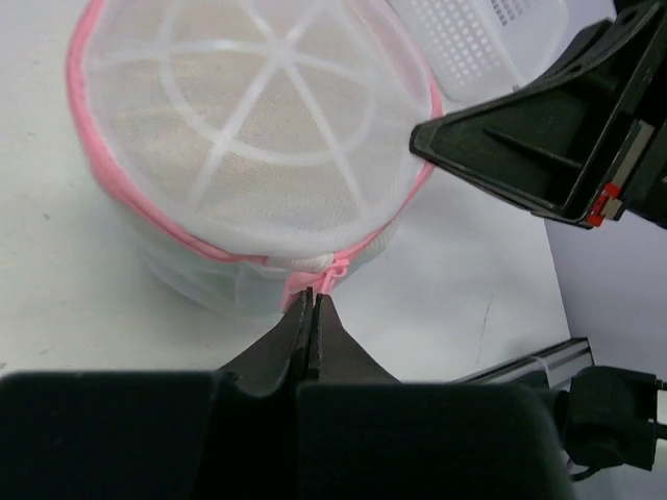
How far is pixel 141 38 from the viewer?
149 millimetres

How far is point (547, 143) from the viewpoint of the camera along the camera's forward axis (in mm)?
193

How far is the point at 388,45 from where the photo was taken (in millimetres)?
192

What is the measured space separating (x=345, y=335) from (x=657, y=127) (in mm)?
175

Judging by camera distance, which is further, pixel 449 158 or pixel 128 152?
pixel 449 158

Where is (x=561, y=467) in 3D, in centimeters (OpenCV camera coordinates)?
(1.7, 1.6, 3.0)

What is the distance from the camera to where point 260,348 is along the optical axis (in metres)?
0.093

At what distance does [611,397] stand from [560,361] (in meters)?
0.232

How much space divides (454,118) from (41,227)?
234 mm

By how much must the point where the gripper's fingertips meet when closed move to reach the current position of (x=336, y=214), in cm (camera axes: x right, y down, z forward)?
(0.8, -3.3, 0.9)

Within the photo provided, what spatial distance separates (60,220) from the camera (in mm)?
239

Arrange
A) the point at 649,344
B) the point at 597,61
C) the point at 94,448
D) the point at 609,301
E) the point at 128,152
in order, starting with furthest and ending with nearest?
the point at 609,301 → the point at 649,344 → the point at 597,61 → the point at 128,152 → the point at 94,448

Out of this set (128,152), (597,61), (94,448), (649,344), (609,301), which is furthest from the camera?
(609,301)

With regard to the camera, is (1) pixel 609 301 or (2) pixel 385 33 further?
(1) pixel 609 301

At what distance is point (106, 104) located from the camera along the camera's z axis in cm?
13.9

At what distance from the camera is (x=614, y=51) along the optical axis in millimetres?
179

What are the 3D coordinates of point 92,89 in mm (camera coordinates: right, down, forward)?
(-83, -57, 140)

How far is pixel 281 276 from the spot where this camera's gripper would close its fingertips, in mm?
18

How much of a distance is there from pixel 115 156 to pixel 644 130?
0.214 meters

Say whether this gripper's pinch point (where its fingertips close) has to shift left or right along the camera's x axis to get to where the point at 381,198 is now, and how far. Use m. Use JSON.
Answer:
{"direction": "right", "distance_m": 0.027}

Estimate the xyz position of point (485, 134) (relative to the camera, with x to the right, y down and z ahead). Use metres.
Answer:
(0.073, -0.056, 0.192)

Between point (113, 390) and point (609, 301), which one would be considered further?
point (609, 301)

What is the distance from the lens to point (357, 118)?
172 mm

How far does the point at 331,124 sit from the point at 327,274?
0.199ft

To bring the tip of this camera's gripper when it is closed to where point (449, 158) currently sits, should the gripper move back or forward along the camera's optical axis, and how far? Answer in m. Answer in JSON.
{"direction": "forward", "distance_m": 0.044}

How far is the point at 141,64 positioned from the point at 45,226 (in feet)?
0.465

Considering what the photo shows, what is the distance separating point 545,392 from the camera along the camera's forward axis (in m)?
0.448
